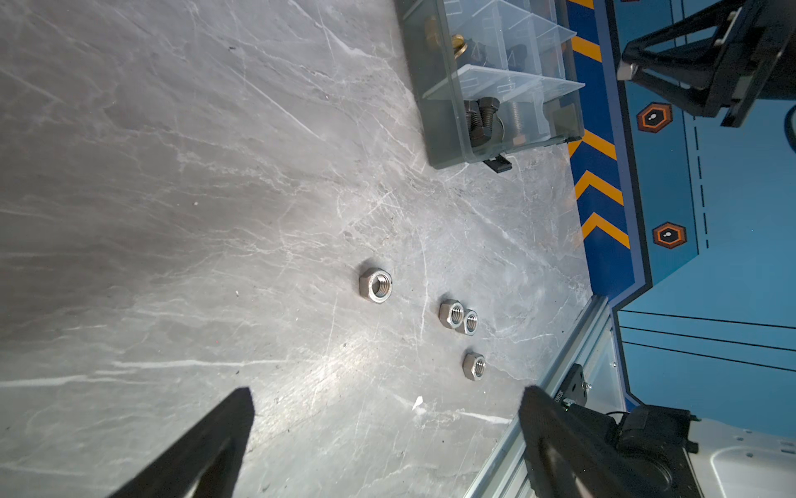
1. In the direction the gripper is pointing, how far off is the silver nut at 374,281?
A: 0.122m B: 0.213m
A
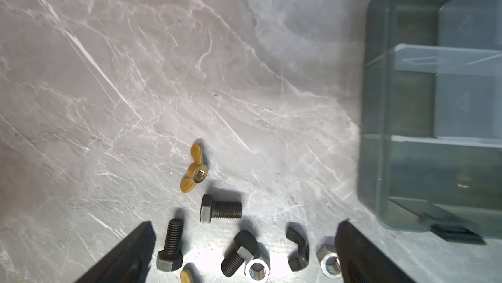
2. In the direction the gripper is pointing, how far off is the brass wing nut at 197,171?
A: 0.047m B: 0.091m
B
